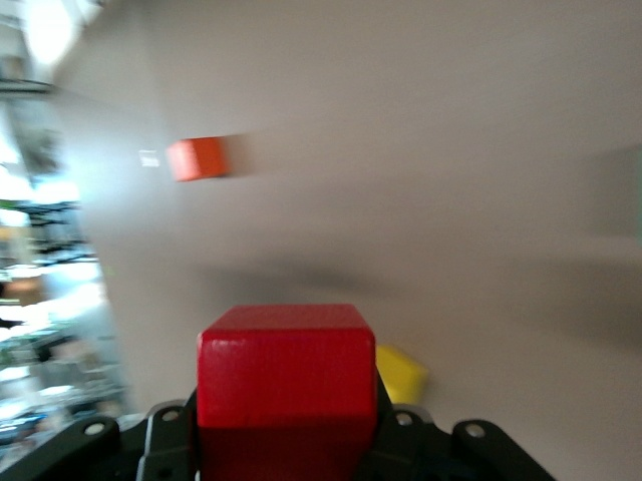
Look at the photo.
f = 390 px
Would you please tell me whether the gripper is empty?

No, the gripper is not empty.

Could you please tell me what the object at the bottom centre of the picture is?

It is a red block.

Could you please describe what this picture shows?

A dark gripper holds a red block above a plain greyish-brown surface, with an orange-red block and a partly hidden yellow block beyond it and a blurry, cluttered area on the left.

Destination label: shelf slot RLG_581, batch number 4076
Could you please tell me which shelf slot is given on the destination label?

The shelf slot is RLG_581.

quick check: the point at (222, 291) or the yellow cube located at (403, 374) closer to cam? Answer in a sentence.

Of the two, the point at (222, 291) and the yellow cube located at (403, 374), the one nearest the camera is the yellow cube located at (403, 374).

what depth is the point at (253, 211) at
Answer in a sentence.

Measured from the camera, the point at (253, 211) is 50.7 centimetres away.

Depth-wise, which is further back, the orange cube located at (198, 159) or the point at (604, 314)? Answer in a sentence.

Of the orange cube located at (198, 159) and the point at (604, 314), the camera is farther from the orange cube located at (198, 159).

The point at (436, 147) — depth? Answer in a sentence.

By my estimate, the point at (436, 147) is 30.5 centimetres from the camera.

